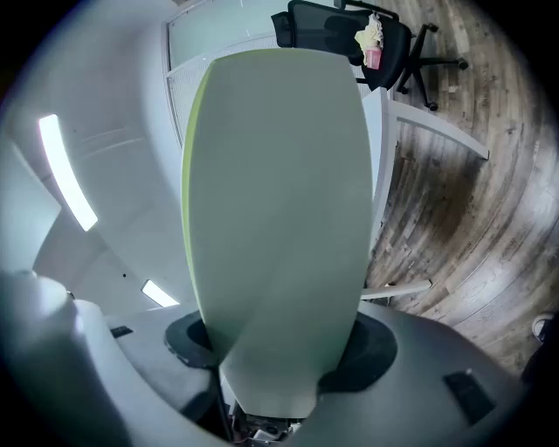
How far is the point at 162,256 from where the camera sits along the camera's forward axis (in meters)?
1.953

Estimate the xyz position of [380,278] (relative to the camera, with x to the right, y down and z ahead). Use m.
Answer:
(1.017, 0.521, 1.103)

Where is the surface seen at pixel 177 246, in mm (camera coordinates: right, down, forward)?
(-2109, 403, 2290)

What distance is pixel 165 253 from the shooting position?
80.13 inches

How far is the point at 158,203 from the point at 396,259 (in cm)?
321.5

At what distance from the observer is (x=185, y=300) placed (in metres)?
2.333

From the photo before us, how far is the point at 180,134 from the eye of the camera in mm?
1089

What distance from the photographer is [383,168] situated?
0.914 metres

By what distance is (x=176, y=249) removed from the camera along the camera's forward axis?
2.281m

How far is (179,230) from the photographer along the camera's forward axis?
207.0cm

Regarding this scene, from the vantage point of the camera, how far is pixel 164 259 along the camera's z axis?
199.7cm

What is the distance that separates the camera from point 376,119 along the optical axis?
2.559 ft

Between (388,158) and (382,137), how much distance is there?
0.613 feet

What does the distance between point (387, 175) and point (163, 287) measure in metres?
3.694

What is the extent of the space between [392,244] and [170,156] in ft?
8.627

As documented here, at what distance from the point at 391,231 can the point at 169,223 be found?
3.177 metres

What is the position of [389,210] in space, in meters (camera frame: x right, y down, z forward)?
(0.996, -0.149, 1.004)
